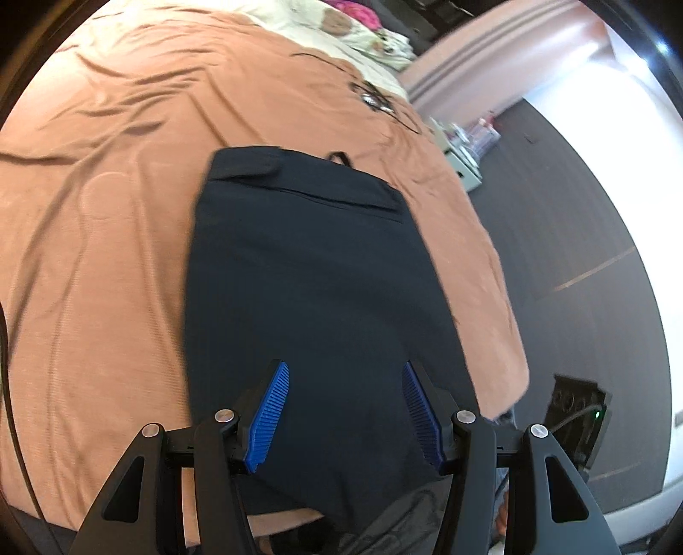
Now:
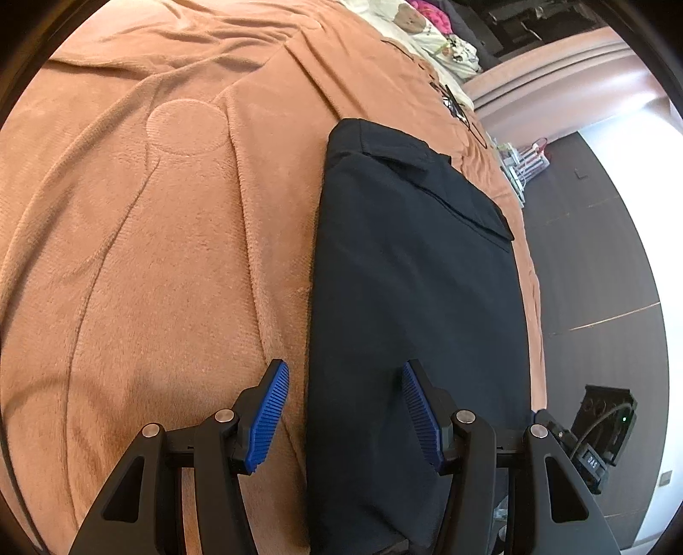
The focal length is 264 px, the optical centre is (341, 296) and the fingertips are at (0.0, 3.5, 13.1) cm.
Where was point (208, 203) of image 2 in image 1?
[123, 250]
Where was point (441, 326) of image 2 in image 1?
[310, 311]
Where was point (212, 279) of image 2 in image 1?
[129, 302]
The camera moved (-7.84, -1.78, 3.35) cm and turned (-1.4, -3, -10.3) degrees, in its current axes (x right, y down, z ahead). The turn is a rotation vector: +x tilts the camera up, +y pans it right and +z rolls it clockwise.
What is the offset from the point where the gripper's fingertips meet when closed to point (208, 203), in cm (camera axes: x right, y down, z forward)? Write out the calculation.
In image 1: (123, 250)
Lens distortion: too large to triangulate
Depth by eye ≈ 11.8 cm
Right of the camera ≈ -6.9 cm
Down from the camera ≈ -4.8 cm
Offset = (right, down, depth) - fingertips = (-6.9, -4.8, 11.8) - (0.0, 3.5, 13.1) = (-6.9, -8.3, -1.3) cm
Would closing now pinch that exact spot? no
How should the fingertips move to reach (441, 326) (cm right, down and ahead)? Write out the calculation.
In image 1: (310, 311)
Lens distortion: small
With the camera's turn undone = (310, 311) rotated by (1.4, 3, 10.3) degrees = (322, 300)
Disparity in x = 322 - 441 = -119 px
Pixels from centre = 322 - 341 = -19 px
Depth = (focal length * move right - pixels from centre * move ahead) / disparity = (264 * (-7.84) - (-19) * 3.35) / (-119) = (-2069.76 - (-63.65)) / (-119) = -2006.11 / (-119) = 16.9 cm
Right of the camera ≈ 6.7 cm
Down from the camera ≈ 2.0 cm
Offset = (right, down, depth) - fingertips = (6.7, 2.0, 16.9) - (0.0, 3.5, 13.1) = (6.7, -1.5, 3.8) cm
Would closing now pinch that exact spot? no
